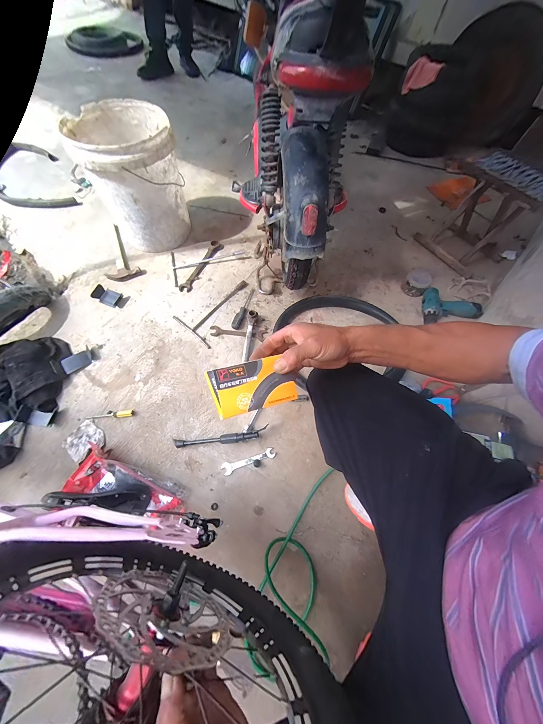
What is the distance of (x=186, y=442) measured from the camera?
0.706m

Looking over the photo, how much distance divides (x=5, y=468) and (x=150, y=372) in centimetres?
48.3

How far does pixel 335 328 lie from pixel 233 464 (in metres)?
0.524

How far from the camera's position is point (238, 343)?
2.779ft

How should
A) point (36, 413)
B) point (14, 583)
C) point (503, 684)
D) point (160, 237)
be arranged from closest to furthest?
point (503, 684) < point (14, 583) < point (36, 413) < point (160, 237)

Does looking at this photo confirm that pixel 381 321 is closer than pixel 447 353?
No

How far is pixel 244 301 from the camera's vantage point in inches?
36.36

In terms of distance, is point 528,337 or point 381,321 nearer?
point 528,337

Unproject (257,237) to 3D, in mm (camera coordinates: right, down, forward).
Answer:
(-60, -538, 1072)

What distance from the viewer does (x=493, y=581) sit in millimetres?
279

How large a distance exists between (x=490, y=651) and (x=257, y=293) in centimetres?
92.7

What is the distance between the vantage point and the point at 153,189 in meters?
0.832

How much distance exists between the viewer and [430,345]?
13.84 inches

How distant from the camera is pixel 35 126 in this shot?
4.591 feet

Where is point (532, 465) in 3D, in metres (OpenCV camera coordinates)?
(0.738, 0.294, 0.701)

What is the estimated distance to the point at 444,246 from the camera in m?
1.099

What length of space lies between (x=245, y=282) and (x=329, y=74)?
0.611 metres

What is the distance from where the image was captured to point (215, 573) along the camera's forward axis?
1.448 ft

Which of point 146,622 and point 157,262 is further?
point 157,262

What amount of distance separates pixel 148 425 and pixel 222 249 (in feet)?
2.439

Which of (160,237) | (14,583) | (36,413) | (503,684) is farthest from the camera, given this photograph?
(160,237)

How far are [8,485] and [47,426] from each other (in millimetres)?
173

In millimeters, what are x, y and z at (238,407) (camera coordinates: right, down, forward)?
(-42, 58, 316)
